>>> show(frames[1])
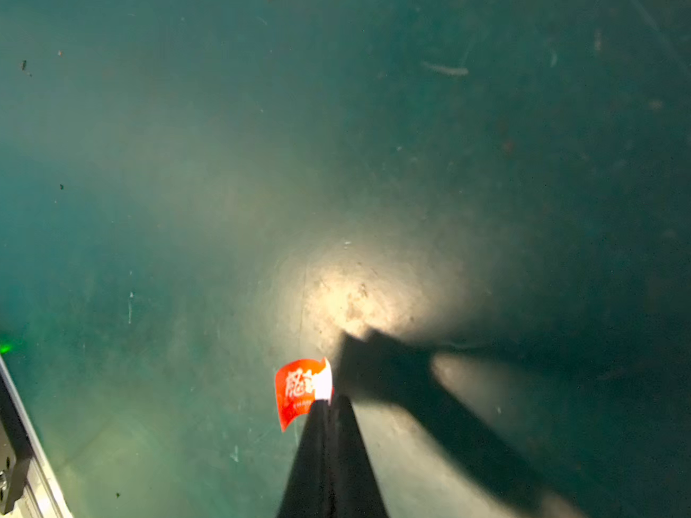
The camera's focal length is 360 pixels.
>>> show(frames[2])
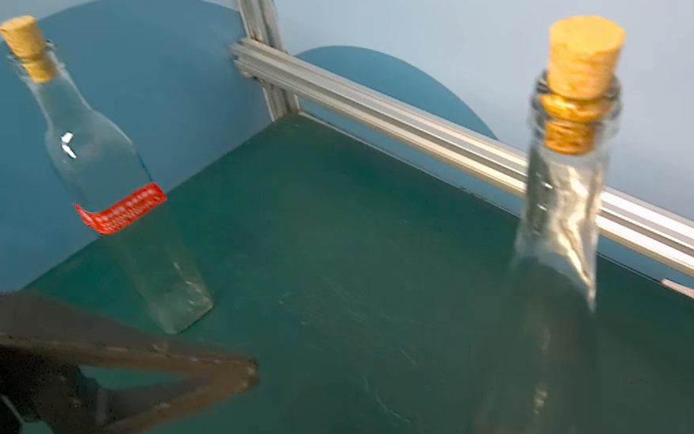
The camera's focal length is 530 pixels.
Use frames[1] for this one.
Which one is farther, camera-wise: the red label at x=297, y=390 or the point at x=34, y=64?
Of the red label at x=297, y=390 and the point at x=34, y=64, the one with the larger depth is the point at x=34, y=64.
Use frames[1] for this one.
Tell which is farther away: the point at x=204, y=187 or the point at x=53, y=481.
Between the point at x=53, y=481 and the point at x=204, y=187, the one that lies farther from the camera is the point at x=53, y=481.
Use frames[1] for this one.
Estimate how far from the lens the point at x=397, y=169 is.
Measured from the camera, the point at x=397, y=169 is 10.3 cm away.
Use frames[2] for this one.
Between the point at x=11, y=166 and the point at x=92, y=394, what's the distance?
The 3D distance between the point at x=11, y=166 and the point at x=92, y=394 comes to 52.3 cm.
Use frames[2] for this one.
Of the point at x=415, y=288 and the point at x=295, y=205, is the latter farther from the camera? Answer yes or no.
yes
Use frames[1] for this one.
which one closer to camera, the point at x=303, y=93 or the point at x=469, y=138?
Of the point at x=303, y=93 and the point at x=469, y=138, the shallower in depth is the point at x=469, y=138.
